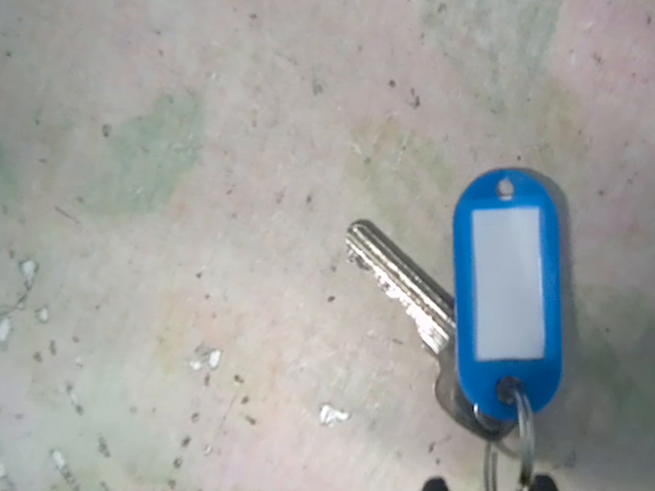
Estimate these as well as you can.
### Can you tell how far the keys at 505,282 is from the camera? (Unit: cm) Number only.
10.3

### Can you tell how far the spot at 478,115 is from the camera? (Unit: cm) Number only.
10.3

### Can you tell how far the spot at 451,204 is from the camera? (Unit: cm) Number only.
10.9

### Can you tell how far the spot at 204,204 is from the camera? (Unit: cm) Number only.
12.9

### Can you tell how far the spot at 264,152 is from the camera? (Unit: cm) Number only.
12.2

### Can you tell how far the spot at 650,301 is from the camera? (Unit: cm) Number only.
9.7

